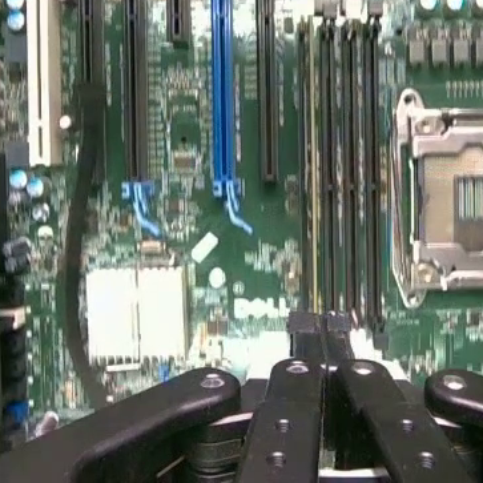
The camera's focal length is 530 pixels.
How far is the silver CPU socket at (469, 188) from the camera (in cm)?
25.3
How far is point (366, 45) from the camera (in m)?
0.248
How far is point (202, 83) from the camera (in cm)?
24.9
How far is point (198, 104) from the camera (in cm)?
24.9
